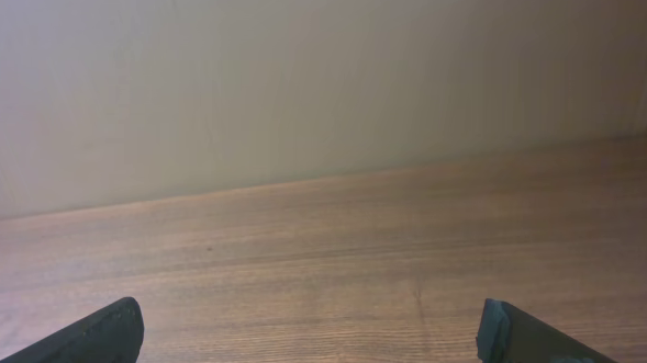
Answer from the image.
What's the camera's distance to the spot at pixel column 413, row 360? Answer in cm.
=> I'd say 28.2 centimetres.
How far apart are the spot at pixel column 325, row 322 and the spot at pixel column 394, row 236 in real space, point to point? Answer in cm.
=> Straight line: 15.2 centimetres.
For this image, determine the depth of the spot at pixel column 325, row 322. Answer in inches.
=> It's 13.0 inches away.
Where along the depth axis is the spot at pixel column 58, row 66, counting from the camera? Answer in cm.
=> I'd say 56.1 centimetres.
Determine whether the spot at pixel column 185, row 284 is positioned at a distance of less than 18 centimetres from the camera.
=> No
